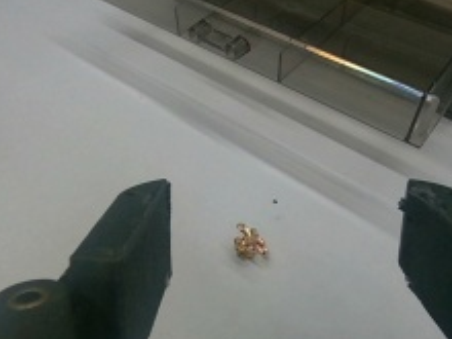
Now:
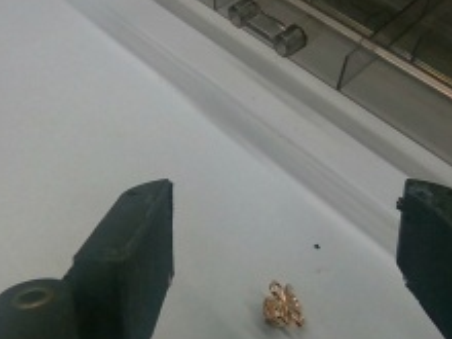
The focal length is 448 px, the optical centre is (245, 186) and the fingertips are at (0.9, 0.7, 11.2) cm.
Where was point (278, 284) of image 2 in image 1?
[244, 224]
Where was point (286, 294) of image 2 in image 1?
[251, 233]
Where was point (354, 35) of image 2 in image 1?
[285, 37]
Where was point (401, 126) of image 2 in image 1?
[329, 102]
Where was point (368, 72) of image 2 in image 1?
[303, 70]
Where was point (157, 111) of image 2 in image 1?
[140, 120]
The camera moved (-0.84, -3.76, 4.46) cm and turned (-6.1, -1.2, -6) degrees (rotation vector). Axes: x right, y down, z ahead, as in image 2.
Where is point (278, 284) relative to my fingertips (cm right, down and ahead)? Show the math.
Match in image 1: (244, 224)
Lens distortion: small
With the camera's turn undone = (244, 224) rotated by (6.1, 1.2, 6) degrees = (252, 176)
Shift in y = 176 - 284 = -108 px
Pixels from centre = 176 - 186 = -10 px
Depth = (focal length * move down - pixels from centre * move ahead) / shift = (448 * (-3.76) - (-10) * 4.46) / (-108) = (-1684.48 - (-44.6)) / (-108) = -1639.88 / (-108) = 15.2 cm
Right of the camera = (x - centre x) * depth / focal length = (278 - 245) * 15.2 / 448 = 1.1 cm
Down from the camera = (y - centre y) * depth / focal length = (284 - 186) * 15.2 / 448 = 3.3 cm
Offset = (right, down, depth) - fingertips = (1.1, 3.3, 15.2) - (0.9, 0.7, 11.2) = (0.2, 2.6, 4.0) cm
Would closing now pinch that exact spot? no
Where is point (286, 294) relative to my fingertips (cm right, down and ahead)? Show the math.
Match in image 1: (251, 233)
Lens distortion: small
With the camera's turn undone = (251, 233) rotated by (6.1, 1.2, 6) degrees = (258, 186)
Shift in y = 186 - 294 = -108 px
Pixels from centre = 186 - 186 = 0 px
Depth = (focal length * move down - pixels from centre * move ahead) / shift = (448 * (-3.76) - 0 * 4.46) / (-108) = (-1684.48 - 0) / (-108) = -1684.48 / (-108) = 15.6 cm
Right of the camera = (x - centre x) * depth / focal length = (286 - 245) * 15.6 / 448 = 1.4 cm
Down from the camera = (y - centre y) * depth / focal length = (294 - 186) * 15.6 / 448 = 3.8 cm
Offset = (right, down, depth) - fingertips = (1.4, 3.8, 15.6) - (0.9, 0.7, 11.2) = (0.5, 3.1, 4.4) cm
Would closing now pinch that exact spot? no
